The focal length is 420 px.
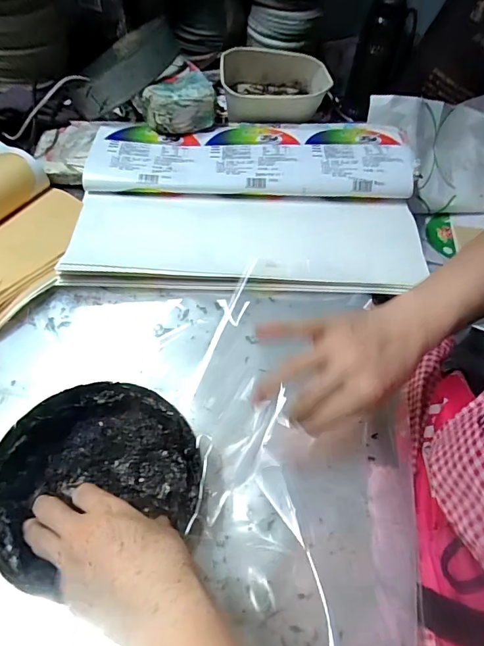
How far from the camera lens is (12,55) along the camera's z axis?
662 millimetres

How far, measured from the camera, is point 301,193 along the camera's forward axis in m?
0.63

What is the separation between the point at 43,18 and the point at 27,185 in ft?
0.83

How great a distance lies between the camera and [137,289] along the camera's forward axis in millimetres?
526

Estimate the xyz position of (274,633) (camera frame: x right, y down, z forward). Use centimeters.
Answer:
(2.7, 25.6, 34.8)

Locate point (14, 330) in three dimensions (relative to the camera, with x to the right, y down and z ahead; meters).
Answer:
(-0.264, 0.009, 0.490)

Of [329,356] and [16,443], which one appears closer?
[329,356]

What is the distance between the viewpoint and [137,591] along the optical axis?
0.26 meters

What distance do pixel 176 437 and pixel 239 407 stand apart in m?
0.08

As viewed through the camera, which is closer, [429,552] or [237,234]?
[429,552]

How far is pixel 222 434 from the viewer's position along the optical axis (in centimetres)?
44.1

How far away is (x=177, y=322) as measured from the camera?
0.51 metres

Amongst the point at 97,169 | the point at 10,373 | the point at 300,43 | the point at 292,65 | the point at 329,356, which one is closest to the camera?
the point at 329,356

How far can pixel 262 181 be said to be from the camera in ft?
2.04

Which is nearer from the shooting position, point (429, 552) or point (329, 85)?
point (429, 552)

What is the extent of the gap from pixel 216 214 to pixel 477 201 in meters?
0.52

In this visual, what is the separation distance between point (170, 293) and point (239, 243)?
0.17m

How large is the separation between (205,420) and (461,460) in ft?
0.79

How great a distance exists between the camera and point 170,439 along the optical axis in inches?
15.97

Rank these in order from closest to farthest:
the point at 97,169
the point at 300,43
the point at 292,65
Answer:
the point at 97,169 < the point at 292,65 < the point at 300,43

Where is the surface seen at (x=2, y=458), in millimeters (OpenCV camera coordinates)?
(-210, 119, 372)

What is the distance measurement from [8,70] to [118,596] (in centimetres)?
77.3

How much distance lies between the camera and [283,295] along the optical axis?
534mm
